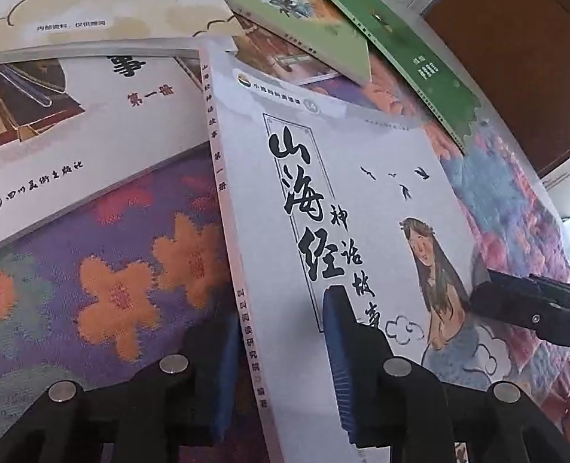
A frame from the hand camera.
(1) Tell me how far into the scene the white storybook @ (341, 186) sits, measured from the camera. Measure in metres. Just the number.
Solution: 0.168
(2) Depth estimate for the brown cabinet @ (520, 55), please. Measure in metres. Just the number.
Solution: 0.446
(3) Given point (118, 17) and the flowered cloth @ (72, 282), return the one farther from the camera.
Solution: point (118, 17)
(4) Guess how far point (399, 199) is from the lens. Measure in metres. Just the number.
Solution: 0.190
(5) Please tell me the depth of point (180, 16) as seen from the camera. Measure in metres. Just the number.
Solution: 0.147
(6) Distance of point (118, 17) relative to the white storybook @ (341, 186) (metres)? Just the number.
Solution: 0.130
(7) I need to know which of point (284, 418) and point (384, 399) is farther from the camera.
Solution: point (284, 418)
